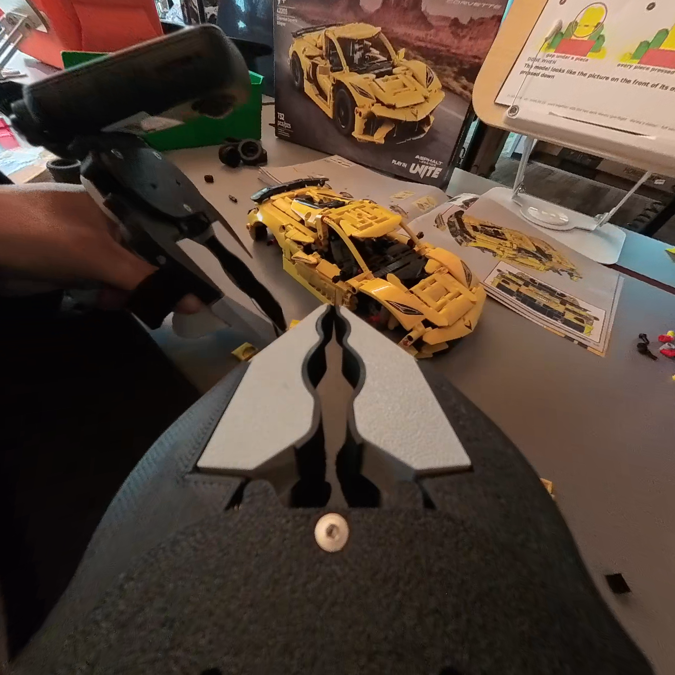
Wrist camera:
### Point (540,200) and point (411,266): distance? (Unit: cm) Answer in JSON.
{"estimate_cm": 42.3}

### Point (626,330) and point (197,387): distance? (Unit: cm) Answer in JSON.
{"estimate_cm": 43.0}

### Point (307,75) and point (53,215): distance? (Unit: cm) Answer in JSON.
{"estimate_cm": 56.2}

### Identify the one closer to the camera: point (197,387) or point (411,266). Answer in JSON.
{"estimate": "point (197,387)"}

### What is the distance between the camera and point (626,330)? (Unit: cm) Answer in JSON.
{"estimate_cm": 30.6}

